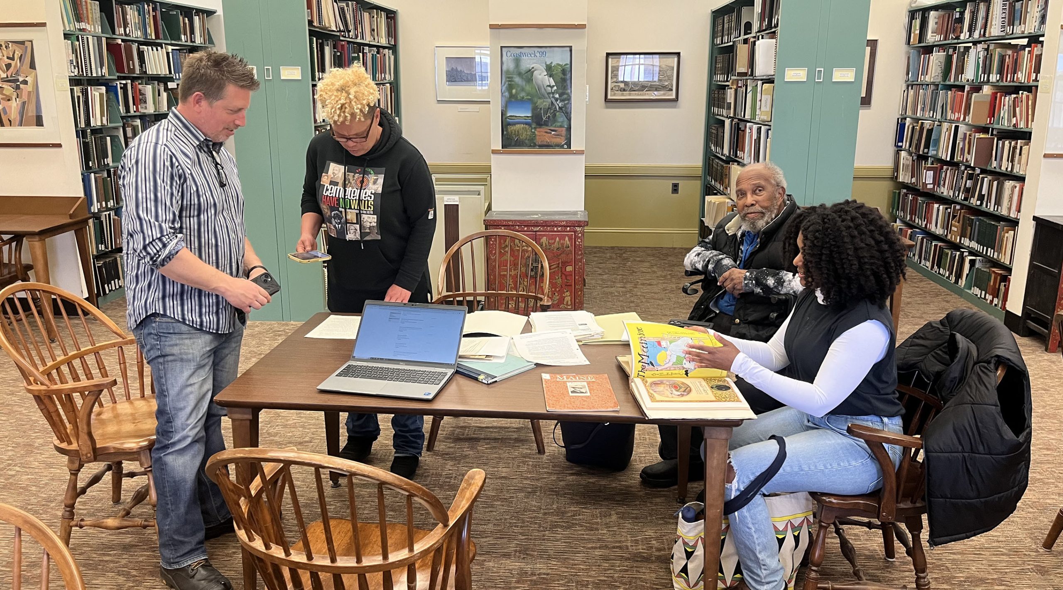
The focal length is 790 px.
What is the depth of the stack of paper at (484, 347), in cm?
239.6
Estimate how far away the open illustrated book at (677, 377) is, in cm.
215.4
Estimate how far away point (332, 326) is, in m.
2.646
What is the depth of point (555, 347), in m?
2.447
